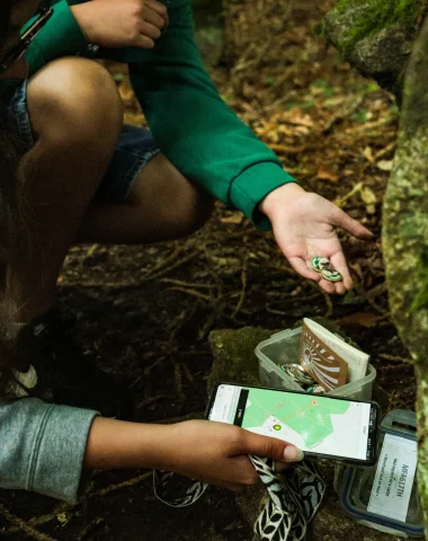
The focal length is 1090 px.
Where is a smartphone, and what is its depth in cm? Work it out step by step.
Position in the image: (301, 419)
Edges: (211, 399), (375, 437)
Apparent size = √((375 − 211)² + (437 − 399)²) = 168 px
Actual size ≈ 17.7 cm
Distance = focal length × actual size ÷ apparent size = 1090 × 17.7 ÷ 168 = 114.8 cm
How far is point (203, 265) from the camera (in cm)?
174.5
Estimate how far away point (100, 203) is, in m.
1.47
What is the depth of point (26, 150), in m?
1.29
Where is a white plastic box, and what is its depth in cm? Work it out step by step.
Position in the image: (290, 355)
Edges: (256, 351), (371, 392)
Apparent size = √((371 − 256)² + (392 − 351)²) = 122 px
Actual size ≈ 14.4 cm
Distance = focal length × actual size ÷ apparent size = 1090 × 14.4 ÷ 122 = 128.7 cm
